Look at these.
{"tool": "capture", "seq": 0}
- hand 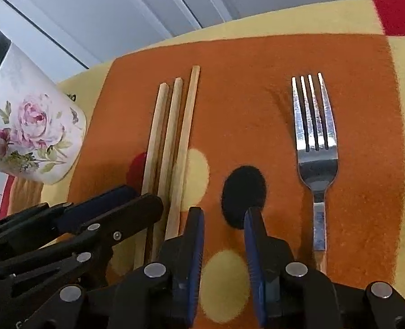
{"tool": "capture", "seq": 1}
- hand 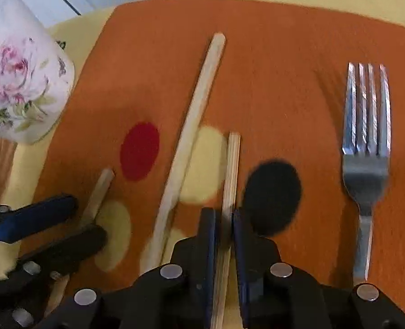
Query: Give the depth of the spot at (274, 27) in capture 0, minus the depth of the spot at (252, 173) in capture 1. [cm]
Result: 5.8 cm
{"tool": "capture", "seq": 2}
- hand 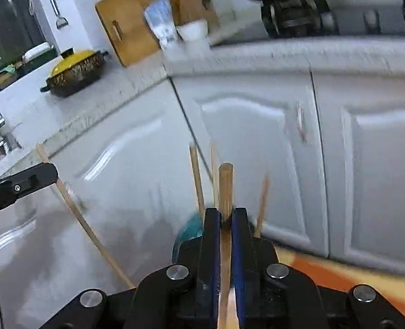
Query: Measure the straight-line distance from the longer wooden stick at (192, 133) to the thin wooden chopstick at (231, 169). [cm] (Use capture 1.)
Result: 3.0 cm
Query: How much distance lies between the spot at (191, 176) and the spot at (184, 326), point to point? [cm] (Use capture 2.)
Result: 89.8 cm
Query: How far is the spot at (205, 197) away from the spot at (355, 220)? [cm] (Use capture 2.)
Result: 55.5 cm
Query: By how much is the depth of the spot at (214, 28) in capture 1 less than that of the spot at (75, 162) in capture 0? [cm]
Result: 8.5 cm
